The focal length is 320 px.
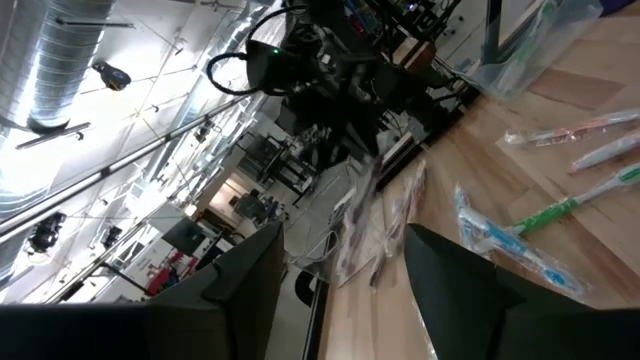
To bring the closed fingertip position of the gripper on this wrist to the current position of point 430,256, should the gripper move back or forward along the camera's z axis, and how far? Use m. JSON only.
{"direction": "back", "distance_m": 0.024}

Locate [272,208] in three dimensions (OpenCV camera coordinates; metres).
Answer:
(-0.817, 0.409, 5.306)

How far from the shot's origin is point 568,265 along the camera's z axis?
0.276 metres

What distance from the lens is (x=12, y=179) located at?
278.6 cm

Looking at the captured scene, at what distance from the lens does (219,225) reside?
490.0 centimetres

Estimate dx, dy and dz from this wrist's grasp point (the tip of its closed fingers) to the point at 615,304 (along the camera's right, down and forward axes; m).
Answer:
(0.199, 0.067, 0.119)

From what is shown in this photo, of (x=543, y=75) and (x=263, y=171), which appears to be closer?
(x=543, y=75)

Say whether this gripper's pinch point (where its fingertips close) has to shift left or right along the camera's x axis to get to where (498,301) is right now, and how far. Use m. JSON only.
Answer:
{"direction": "right", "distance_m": 0.023}

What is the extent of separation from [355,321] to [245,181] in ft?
16.341

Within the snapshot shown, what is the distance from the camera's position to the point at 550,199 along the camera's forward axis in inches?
13.38

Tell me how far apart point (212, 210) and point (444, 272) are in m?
5.308

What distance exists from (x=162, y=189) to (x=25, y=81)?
118.13 inches

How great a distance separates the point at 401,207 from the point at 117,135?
15.195 ft

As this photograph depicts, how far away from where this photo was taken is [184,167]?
17.686ft

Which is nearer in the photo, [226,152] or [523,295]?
[523,295]

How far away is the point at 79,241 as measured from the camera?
15.293ft

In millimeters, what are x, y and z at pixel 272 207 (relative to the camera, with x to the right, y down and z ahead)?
(-818, 392, 5308)

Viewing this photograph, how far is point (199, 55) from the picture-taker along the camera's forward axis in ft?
16.451

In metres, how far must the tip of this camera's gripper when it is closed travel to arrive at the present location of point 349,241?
0.616

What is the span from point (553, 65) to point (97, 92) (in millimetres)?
4258

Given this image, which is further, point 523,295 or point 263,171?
point 263,171

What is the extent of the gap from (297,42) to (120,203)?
18.415 ft

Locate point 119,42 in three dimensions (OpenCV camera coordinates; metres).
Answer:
(-2.208, -1.534, 3.484)

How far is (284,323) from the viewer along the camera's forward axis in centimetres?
338.8

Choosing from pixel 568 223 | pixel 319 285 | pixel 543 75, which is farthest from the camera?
pixel 319 285

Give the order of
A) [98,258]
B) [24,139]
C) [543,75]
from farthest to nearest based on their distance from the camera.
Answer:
[98,258], [24,139], [543,75]

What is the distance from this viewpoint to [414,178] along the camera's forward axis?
67.0cm
